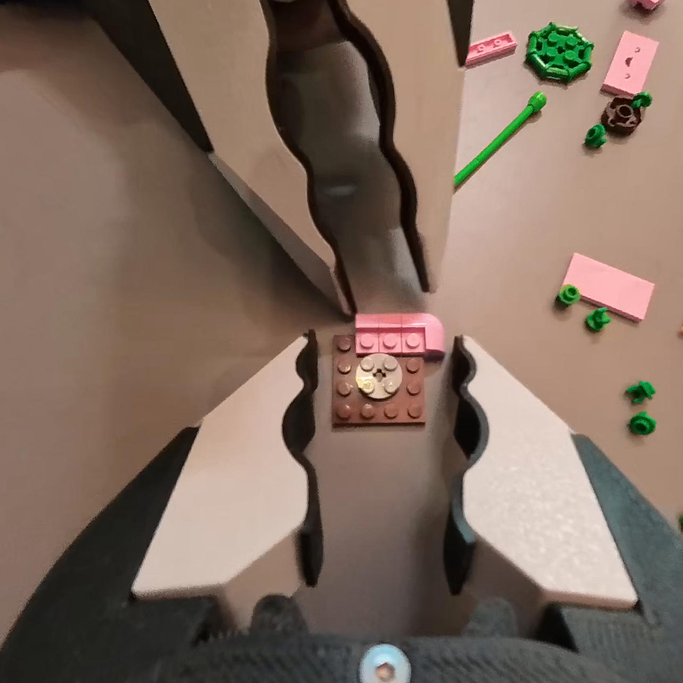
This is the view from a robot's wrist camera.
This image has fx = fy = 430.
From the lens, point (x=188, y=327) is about 165 mm away.
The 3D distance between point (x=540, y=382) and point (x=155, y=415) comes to 136 mm.
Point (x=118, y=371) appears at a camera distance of 162 mm.
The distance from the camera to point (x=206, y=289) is 169 mm.
